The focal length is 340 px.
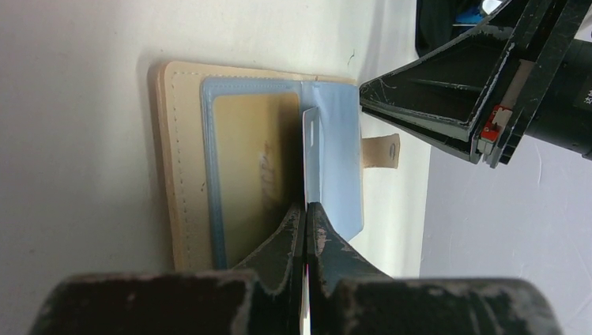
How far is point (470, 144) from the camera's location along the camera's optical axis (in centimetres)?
21.2

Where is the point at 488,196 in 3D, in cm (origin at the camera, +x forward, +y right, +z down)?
(53.8, 31.3, 4.7)

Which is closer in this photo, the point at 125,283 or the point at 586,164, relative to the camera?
the point at 125,283

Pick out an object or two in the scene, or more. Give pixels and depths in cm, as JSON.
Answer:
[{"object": "open card holder", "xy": [182, 174], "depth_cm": 10.4}]

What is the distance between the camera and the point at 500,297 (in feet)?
0.101

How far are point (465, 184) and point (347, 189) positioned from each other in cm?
43.2

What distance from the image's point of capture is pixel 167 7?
0.329 ft

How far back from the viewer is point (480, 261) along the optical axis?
529 mm

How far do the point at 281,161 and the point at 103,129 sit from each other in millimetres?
77

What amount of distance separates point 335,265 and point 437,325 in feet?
0.167

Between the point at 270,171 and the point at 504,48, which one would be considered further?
the point at 504,48

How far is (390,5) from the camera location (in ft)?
0.965

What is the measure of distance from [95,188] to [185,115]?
0.106ft

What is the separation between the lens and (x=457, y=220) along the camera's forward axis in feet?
1.822

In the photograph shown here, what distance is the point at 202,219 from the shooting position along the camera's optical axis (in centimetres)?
11.2

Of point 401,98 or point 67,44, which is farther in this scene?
point 401,98

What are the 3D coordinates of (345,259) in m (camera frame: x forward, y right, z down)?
(0.084, 0.012, 0.023)

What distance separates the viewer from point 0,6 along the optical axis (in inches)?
2.68
